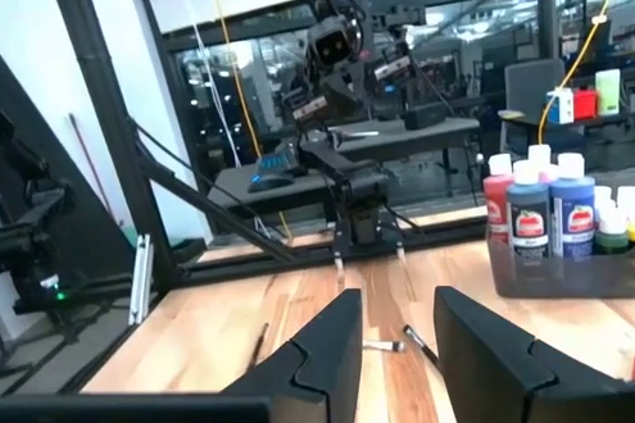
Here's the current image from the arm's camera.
Operator: The translucent grey bin at <574, 267>: nearer than 80 cm to the end effector's fingertips?
Robot: yes
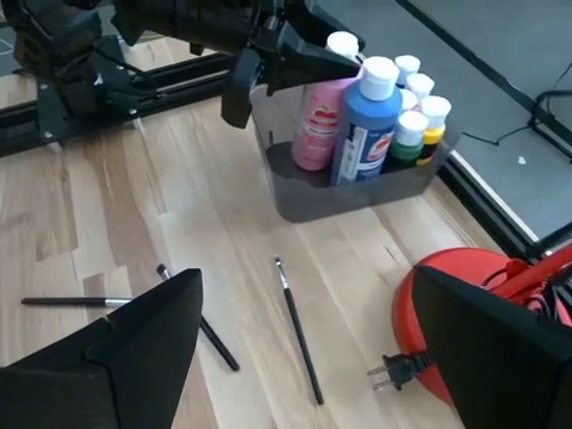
Operator: The translucent grey bin at <359, 190>: nearer than 60 cm to the end effector's fingertips?
Robot: yes
